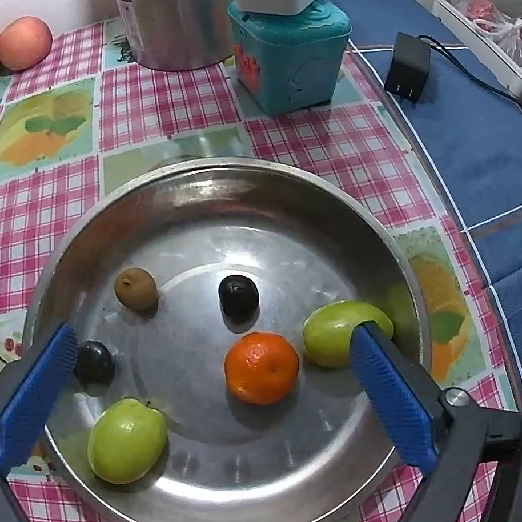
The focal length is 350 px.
- A graduated filter darkens the photo progressively toward its bottom edge. Which of the dark plum-like fruit at pixel x=239, y=297 or the black adapter gets darkened more?
[A] the black adapter
[B] the dark plum-like fruit
- B
- If a robot correctly reported which side of the black adapter the dark plum-like fruit at pixel x=239, y=297 is on, what did it report, left or right?
[A] right
[B] left
- B
- To set a block down between the dark plum-like fruit at pixel x=239, y=297 and the black adapter in the image, which side of the black adapter should it go on, right or left?
[A] left
[B] right
- A
- If the photo is revealed on screen with an upward wipe, which of the dark plum-like fruit at pixel x=239, y=297 or the black adapter shows up first?
[A] the black adapter
[B] the dark plum-like fruit
- B
